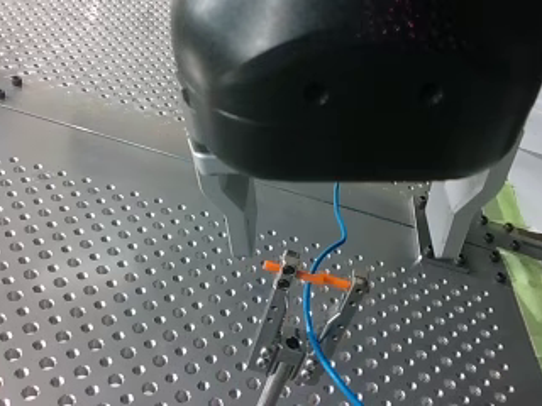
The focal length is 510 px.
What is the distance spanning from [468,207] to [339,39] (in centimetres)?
9.9

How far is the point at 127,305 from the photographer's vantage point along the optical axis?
13.86 inches

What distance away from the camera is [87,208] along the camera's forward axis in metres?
0.415

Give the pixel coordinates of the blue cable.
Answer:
[307,293]

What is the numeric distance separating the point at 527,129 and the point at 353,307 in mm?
751

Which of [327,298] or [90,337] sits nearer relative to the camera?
[90,337]

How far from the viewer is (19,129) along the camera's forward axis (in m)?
0.473

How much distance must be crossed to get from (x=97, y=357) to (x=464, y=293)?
0.996 ft

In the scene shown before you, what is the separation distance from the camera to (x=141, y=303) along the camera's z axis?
355mm

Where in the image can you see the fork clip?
(283,325)

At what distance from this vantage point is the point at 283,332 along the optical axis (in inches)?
8.25

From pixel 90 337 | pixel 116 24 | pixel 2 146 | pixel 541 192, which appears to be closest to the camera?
pixel 90 337

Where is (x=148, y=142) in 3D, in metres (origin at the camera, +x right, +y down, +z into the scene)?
(-0.117, -0.057, 0.505)

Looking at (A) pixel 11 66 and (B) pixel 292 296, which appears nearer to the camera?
(B) pixel 292 296

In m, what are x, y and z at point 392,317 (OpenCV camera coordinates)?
(0.096, 0.091, 0.400)

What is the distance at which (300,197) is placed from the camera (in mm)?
498

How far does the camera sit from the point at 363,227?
1.587ft

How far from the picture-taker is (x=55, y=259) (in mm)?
368

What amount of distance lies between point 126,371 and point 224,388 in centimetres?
6.0
